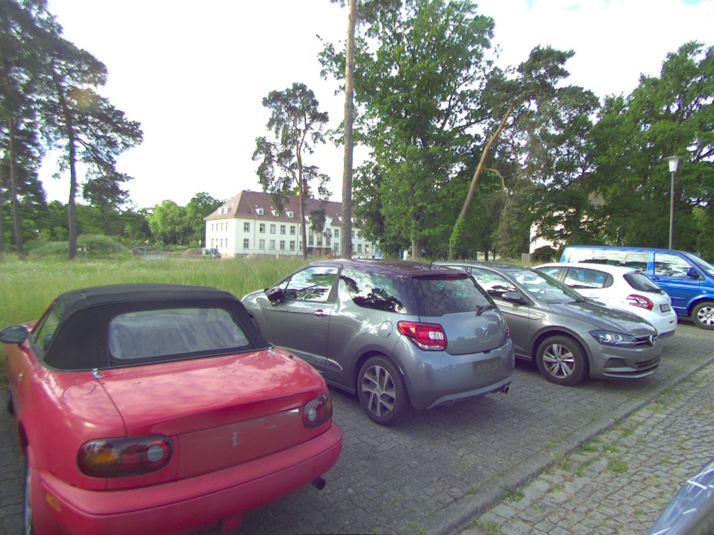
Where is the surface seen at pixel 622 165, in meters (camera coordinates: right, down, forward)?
(27.09, -10.06, 45.87)

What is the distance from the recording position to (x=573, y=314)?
224 inches

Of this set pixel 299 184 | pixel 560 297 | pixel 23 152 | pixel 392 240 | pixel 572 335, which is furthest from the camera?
pixel 392 240

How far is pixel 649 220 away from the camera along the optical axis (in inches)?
1805

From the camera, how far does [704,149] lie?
174 feet

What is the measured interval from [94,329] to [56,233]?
86.9 m

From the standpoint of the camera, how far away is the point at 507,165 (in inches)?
1650

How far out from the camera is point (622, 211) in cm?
4558

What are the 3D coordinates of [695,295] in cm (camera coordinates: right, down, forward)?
(848, 67, 1135)

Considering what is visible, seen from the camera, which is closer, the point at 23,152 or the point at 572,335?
the point at 572,335

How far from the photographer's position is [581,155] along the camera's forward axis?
4813 centimetres

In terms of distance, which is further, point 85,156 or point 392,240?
point 392,240

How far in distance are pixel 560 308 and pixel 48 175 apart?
1643 inches

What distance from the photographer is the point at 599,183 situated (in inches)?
1940

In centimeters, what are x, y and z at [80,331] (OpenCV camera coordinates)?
(-215, 48, 340)

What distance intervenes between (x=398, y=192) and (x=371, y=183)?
2744 cm

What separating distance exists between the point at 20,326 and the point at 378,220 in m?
70.0

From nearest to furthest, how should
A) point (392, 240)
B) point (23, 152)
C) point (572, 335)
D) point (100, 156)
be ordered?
point (572, 335) < point (23, 152) < point (100, 156) < point (392, 240)

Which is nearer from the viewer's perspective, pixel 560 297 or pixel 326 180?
pixel 560 297

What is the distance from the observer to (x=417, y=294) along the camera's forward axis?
3986mm

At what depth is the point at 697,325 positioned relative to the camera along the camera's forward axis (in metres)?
11.4

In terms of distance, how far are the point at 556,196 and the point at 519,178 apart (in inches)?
319

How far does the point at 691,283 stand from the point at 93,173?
46.3 metres
